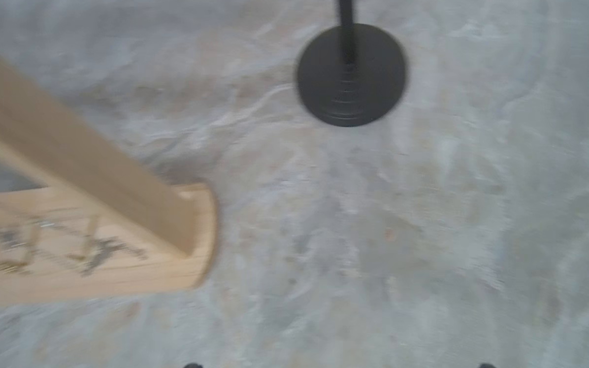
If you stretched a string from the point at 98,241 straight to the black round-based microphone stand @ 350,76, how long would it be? 27.1 centimetres
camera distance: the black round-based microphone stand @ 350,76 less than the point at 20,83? no
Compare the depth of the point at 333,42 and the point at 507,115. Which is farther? the point at 333,42
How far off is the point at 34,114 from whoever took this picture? 19.0 centimetres
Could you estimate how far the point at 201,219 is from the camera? 30.9 centimetres
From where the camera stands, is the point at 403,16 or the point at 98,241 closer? the point at 98,241
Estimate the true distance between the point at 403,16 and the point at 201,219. 30.2 centimetres
